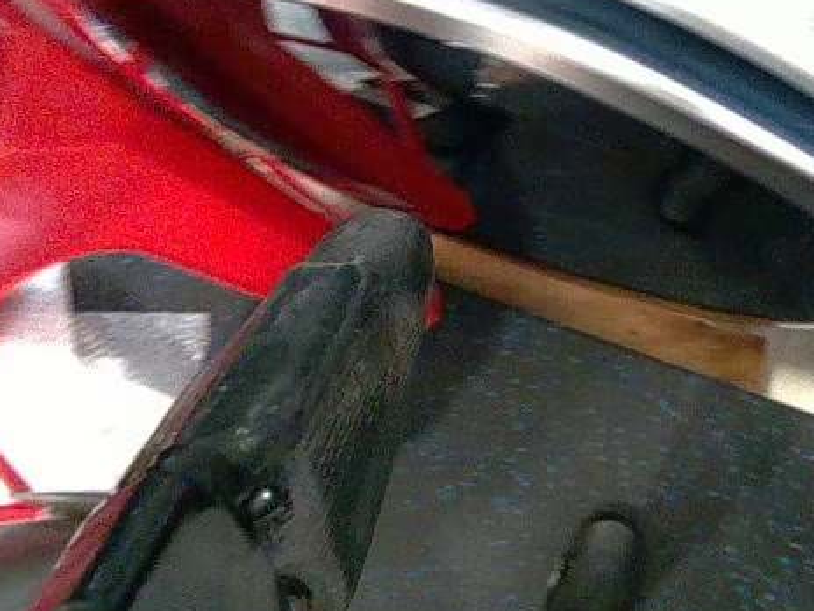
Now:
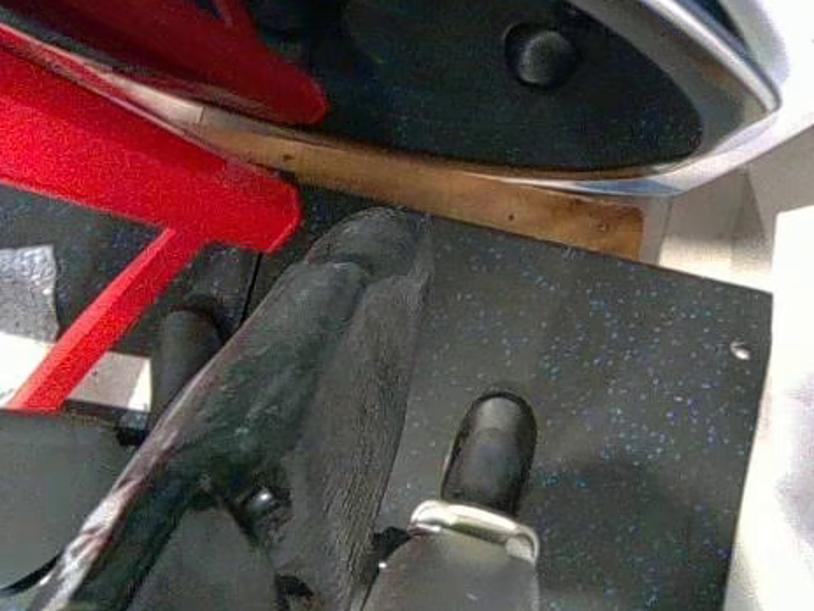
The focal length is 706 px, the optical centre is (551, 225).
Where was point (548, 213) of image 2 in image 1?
[671, 332]
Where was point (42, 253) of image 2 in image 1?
[200, 319]
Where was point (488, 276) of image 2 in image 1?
[611, 393]
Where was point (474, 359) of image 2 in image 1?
[590, 475]
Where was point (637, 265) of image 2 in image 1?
[761, 400]
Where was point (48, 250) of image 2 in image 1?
[205, 317]
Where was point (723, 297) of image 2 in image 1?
out of view
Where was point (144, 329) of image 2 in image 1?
hidden
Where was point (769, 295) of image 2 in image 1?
out of view
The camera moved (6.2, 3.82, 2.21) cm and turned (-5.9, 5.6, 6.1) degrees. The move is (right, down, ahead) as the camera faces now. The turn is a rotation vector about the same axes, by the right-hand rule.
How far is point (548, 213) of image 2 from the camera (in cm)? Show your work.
Same point in image 1: (671, 332)
Lens distortion: small
Corrected for the turn = (671, 332) rotated by (5.9, -5.6, -6.1) degrees = (607, 248)
Shift in x = 607 - 548 = 59 px
Pixels from centre = 607 - 551 = 56 px
Depth = (focal length · move right - pixels from centre · move ahead) / shift = (706 · 6.2 - 56 · 2.21) / 59 = (4377.2 - 123.76) / 59 = 4253.44 / 59 = 72.1 cm
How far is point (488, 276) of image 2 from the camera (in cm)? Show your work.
Same point in image 1: (611, 393)
Lens distortion: small
Corrected for the turn = (611, 393) rotated by (5.9, -5.6, -6.1) degrees = (555, 314)
Shift in x = 555 - 488 = 67 px
Pixels from centre = 555 - 551 = 4 px
Depth = (focal length · move right - pixels from centre · move ahead) / shift = (706 · 6.2 - 4 · 2.21) / 67 = (4377.2 - 8.84) / 67 = 4368.36 / 67 = 65.2 cm
